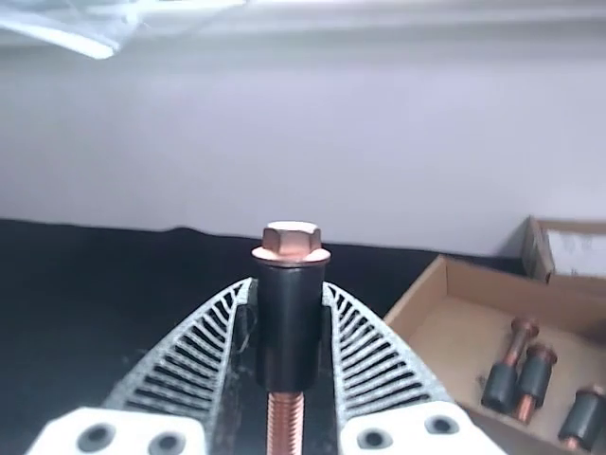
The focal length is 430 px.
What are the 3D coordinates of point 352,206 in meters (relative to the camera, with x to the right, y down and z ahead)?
(0.061, -0.017, 0.490)

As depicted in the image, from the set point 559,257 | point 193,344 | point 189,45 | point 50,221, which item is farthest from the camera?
point 50,221

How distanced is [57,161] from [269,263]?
1.884 ft

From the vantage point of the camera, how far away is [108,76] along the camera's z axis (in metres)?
0.51

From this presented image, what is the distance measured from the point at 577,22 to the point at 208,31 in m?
0.34

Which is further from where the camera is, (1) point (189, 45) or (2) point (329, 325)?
(1) point (189, 45)

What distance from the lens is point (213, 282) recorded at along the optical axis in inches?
18.07

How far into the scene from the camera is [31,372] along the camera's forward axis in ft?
1.18

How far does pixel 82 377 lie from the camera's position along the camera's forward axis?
348 millimetres

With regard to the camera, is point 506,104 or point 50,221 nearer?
point 506,104

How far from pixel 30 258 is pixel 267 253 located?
0.54 m

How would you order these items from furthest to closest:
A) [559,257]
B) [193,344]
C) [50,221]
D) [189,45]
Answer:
[50,221] → [189,45] → [559,257] → [193,344]

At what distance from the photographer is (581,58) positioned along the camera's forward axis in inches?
14.37

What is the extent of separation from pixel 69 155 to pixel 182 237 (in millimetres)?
187

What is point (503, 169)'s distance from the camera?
1.395 feet

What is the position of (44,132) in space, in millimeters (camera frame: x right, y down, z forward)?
(-336, -118, 571)

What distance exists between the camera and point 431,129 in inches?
16.90

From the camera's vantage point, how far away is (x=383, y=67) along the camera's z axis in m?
0.42

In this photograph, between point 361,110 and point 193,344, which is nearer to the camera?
point 193,344

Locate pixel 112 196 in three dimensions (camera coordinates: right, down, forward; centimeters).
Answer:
(-25.3, -3.3, 58.4)

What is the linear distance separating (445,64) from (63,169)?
49.8 cm

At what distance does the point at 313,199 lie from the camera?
0.50m

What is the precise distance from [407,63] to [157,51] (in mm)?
271
